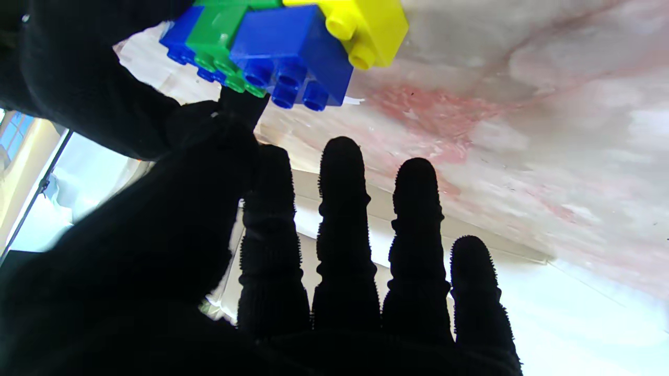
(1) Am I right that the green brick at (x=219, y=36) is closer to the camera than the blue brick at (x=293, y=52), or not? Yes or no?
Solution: No.
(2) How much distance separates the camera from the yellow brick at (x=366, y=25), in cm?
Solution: 9.1 centimeters.
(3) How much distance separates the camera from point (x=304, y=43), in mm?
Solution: 89 millimeters.
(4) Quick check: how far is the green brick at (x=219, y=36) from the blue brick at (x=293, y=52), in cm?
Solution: 4.4 centimeters.
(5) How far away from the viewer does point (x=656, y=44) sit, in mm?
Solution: 78 millimeters.
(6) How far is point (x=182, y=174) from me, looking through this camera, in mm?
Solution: 65 millimeters.
